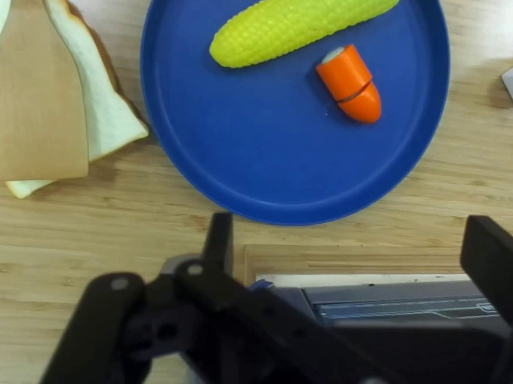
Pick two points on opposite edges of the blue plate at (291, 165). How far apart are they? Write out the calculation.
Real size: about 24.2 cm
Edges: (145, 96), (446, 96)
Size in pixels = 446 - 145 = 301 px
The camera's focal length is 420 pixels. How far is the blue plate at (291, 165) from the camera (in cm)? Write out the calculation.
Distance from the camera = focal length * real size / size in pixels = 420 * 24.2 / 301 = 33.8 cm
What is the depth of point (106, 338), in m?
0.088
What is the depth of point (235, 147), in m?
0.346
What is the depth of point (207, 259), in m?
0.123
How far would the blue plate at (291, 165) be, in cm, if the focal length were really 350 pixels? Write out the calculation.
Distance from the camera = focal length * real size / size in pixels = 350 * 24.2 / 301 = 28.1 cm
